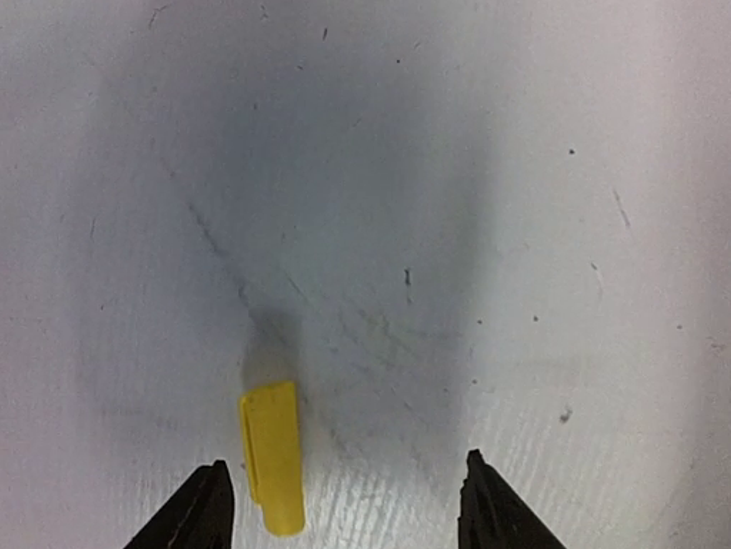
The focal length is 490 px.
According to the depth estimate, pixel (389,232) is 5 inches from the camera.
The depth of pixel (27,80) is 4 inches.
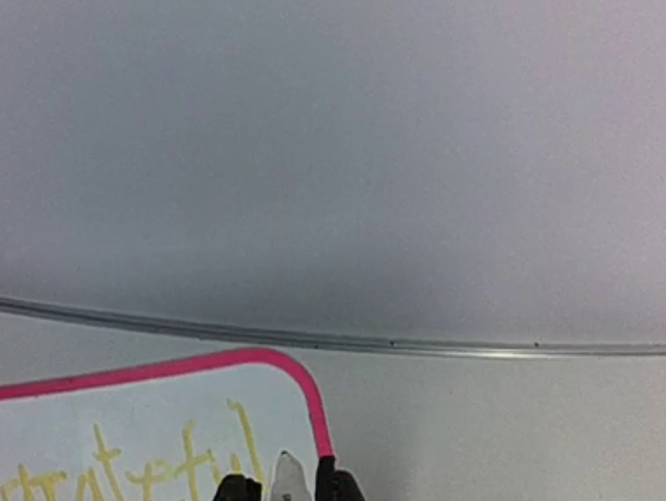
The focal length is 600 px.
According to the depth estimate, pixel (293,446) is 9 inches from the camera.
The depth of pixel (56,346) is 26 inches.
